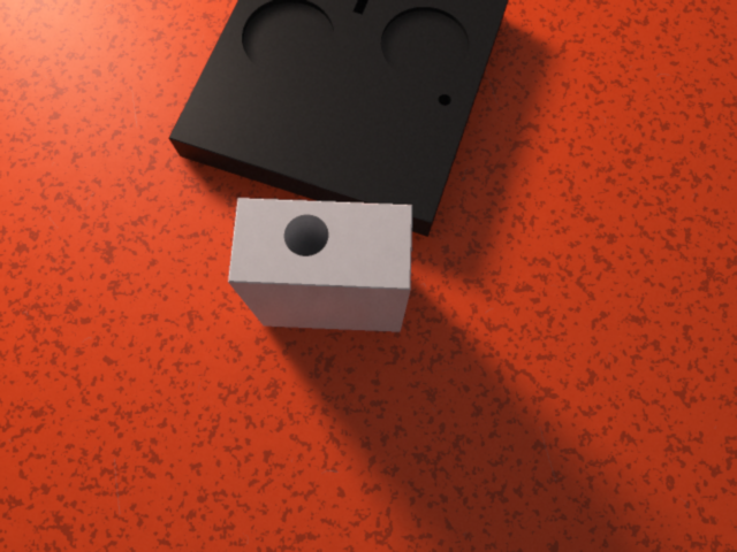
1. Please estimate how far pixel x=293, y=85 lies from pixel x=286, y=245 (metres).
0.124
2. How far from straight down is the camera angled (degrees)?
17
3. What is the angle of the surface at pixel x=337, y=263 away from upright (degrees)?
90
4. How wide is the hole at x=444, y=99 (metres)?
0.007
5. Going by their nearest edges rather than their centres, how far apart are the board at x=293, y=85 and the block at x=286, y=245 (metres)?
0.020
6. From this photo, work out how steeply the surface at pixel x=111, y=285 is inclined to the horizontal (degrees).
0
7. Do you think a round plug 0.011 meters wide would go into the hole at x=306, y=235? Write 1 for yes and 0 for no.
1
